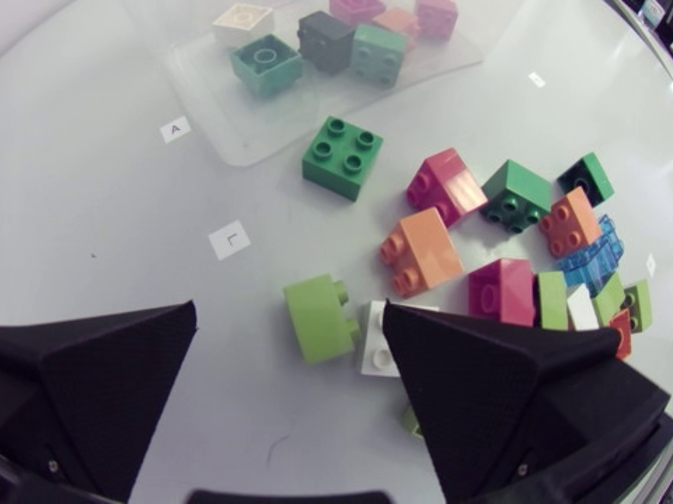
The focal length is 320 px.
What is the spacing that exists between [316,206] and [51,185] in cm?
18.7

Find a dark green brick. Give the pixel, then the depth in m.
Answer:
(342, 156), 0.150 m

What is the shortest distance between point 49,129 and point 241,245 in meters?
0.20

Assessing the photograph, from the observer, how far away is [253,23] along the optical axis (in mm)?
80

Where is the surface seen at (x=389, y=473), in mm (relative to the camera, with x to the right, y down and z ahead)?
(31, 111, 130)

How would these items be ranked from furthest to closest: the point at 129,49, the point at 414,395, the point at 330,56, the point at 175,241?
1. the point at 129,49
2. the point at 175,241
3. the point at 330,56
4. the point at 414,395

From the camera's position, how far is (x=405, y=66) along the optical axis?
0.16 meters

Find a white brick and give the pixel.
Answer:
(379, 343)

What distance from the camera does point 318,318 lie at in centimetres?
11.7

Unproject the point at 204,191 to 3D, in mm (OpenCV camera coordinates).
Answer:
(-71, -33, 159)

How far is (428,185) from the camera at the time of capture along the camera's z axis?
142mm

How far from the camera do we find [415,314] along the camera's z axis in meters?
0.09

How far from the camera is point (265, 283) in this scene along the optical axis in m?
0.15

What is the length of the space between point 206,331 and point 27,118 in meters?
0.27

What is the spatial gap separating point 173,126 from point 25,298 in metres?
0.15

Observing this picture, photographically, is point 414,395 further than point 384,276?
No

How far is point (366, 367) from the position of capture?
0.12 meters

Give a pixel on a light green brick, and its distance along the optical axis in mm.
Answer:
(323, 315), 117 mm

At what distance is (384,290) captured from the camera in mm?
154

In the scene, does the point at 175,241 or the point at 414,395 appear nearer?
the point at 414,395
